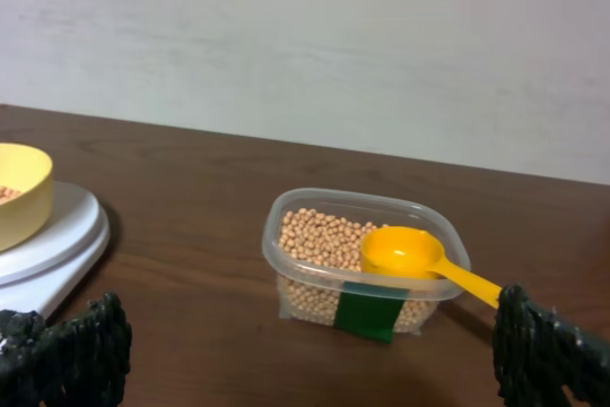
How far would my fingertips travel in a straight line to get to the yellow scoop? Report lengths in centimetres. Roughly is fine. 24 cm
